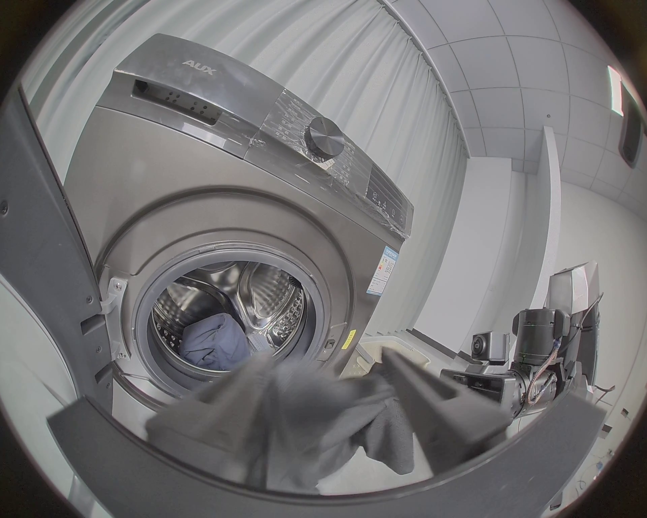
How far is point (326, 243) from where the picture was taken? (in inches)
Its depth is about 11.2 in.
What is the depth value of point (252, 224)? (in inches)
Roughly 8.5 in.
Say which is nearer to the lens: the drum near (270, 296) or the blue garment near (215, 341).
The blue garment is nearer.
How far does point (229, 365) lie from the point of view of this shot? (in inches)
Point (229, 365) sits about 13.7 in away.
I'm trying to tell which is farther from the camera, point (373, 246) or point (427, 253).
Point (427, 253) is the more distant one.
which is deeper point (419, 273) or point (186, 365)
Point (419, 273).
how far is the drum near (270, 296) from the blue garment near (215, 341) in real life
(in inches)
My estimate is 9.5 in.
